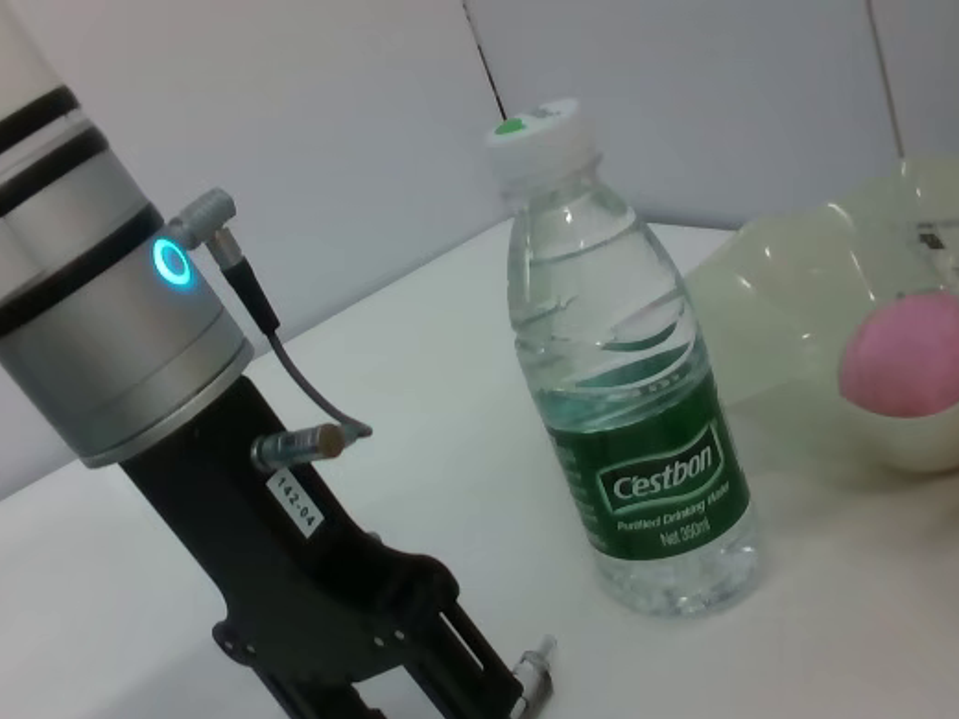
<question>Would the plate at pixel [849, 295] sit on the right once the photo is rotated through 180 degrees?</question>
<answer>no</answer>
<question>If the bottle at pixel [624, 369] were pushed sideways toward the image's nearest edge, would it go left or right?</question>
<answer>right</answer>
